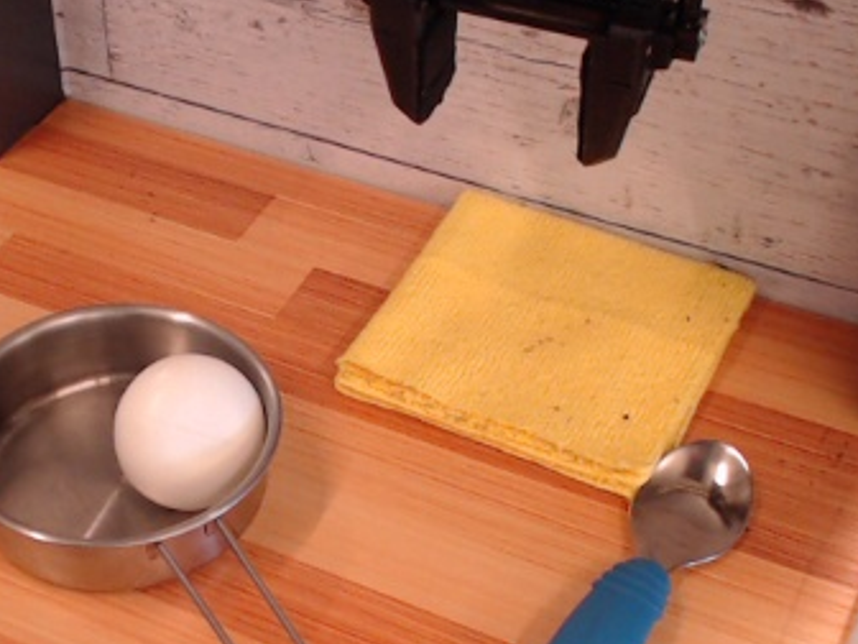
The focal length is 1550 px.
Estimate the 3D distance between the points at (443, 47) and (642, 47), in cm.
7.5
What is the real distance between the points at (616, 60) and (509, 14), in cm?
3.6
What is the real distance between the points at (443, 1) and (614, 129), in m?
0.06
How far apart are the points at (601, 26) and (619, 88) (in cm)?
1.8
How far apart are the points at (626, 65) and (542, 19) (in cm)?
2.9
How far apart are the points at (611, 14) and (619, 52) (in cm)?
1.3
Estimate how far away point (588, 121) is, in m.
0.44
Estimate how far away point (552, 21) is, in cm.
43.0
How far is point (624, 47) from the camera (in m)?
0.41
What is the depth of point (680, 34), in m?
0.41
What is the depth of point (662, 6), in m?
0.42
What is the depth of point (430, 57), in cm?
46.1
